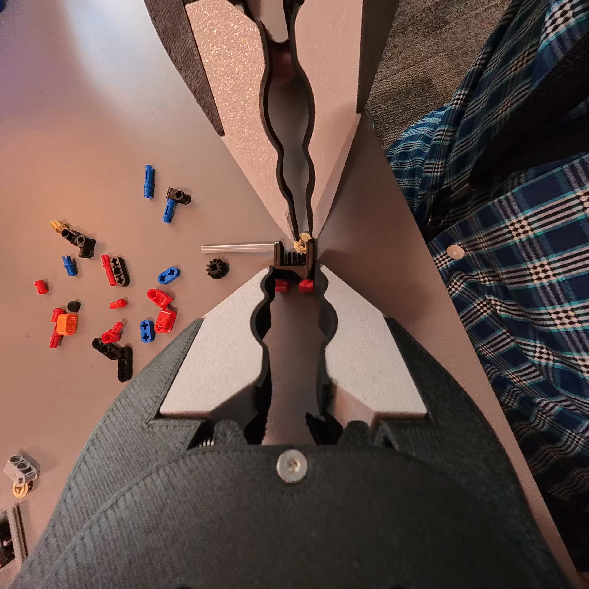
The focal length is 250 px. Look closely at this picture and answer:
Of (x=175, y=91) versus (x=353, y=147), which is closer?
(x=353, y=147)

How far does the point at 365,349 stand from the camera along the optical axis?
0.080 m

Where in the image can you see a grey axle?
(237, 248)

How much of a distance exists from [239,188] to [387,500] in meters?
0.178

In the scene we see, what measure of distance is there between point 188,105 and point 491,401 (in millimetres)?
278

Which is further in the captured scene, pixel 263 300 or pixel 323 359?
pixel 263 300

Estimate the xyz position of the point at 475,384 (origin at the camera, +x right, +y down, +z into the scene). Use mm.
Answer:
(98, 49, 134)

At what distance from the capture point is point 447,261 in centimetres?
16.3

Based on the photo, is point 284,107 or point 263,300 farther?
point 284,107

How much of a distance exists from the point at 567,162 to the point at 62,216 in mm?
305

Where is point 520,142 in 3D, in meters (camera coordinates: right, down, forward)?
(0.092, -0.062, 0.101)

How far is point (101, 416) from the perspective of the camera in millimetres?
172

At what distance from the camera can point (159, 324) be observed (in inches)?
6.49

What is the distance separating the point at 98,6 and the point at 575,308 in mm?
395

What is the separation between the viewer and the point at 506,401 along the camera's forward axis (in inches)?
7.38

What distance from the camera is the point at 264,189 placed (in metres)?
0.128

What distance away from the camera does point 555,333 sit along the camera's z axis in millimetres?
104

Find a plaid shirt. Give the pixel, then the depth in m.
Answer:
(510, 255), 0.112 m

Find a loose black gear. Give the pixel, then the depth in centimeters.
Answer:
(217, 268), 16.5 centimeters

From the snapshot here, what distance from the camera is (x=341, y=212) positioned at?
15.8cm
